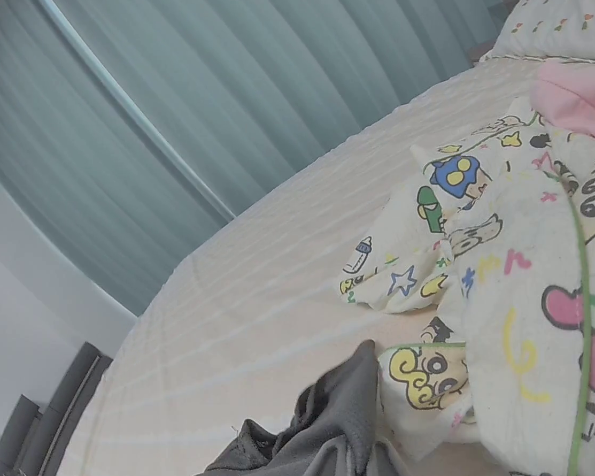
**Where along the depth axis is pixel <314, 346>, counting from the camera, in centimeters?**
24 centimeters

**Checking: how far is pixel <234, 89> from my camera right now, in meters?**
1.28 meters

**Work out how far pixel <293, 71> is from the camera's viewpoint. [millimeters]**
1195 millimeters

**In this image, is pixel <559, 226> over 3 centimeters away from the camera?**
Yep

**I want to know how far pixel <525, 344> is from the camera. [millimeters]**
58 millimeters

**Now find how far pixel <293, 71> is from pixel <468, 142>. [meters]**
1.20 meters

